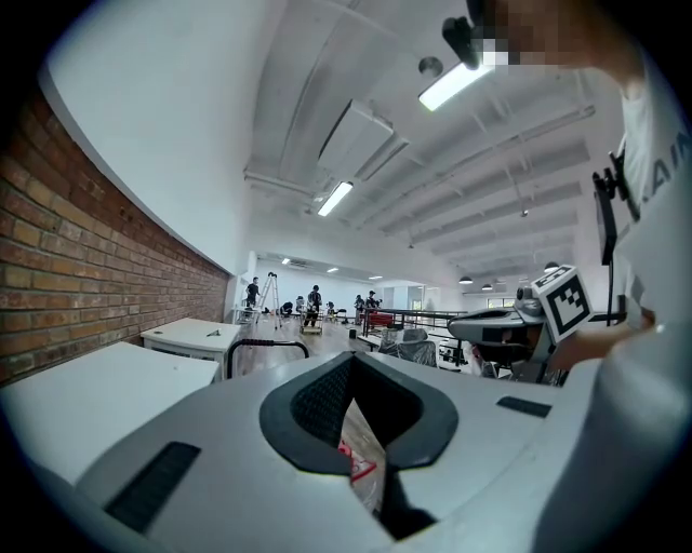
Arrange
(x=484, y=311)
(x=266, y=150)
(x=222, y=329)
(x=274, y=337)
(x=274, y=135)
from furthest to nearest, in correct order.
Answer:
(x=274, y=337) → (x=266, y=150) → (x=274, y=135) → (x=222, y=329) → (x=484, y=311)

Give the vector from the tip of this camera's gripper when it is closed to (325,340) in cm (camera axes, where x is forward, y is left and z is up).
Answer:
(414.1, 62.7, -175.3)

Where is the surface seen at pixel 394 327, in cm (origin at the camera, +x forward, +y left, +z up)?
(311.3, -90.7, -106.2)

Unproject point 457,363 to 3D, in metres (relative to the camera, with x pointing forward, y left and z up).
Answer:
(2.353, -1.921, -1.565)

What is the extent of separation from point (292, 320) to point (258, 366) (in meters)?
4.008

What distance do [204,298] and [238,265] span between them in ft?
5.238

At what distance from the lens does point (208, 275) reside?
1801 millimetres

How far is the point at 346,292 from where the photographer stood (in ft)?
18.944

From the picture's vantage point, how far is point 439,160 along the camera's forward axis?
2144 millimetres

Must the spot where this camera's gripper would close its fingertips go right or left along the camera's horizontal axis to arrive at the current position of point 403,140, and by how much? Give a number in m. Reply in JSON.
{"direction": "right", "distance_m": 0.570}

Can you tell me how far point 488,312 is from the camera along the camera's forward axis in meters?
0.209

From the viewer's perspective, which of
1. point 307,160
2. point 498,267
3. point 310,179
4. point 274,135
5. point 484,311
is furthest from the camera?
point 498,267

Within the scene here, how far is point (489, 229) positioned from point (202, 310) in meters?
6.981

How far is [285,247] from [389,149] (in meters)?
3.123

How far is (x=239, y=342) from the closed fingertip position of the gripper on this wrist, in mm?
1019

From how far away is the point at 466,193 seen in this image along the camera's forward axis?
9.711 ft

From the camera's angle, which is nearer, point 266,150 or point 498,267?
point 266,150

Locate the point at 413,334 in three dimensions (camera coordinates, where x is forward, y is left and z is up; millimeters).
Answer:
(1988, -849, -782)

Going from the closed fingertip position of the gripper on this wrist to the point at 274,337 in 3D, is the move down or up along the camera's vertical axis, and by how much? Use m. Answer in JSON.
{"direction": "down", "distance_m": 1.540}

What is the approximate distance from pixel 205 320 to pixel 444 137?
170.19 inches

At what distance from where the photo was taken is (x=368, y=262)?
4.848 meters

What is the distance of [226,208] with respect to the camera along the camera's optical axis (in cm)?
164.7

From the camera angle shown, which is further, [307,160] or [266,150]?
[307,160]

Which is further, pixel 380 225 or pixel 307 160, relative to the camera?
pixel 380 225

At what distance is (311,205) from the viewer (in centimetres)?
313.8

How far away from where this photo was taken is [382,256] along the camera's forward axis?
5.090 m

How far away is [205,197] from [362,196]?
309.3 centimetres
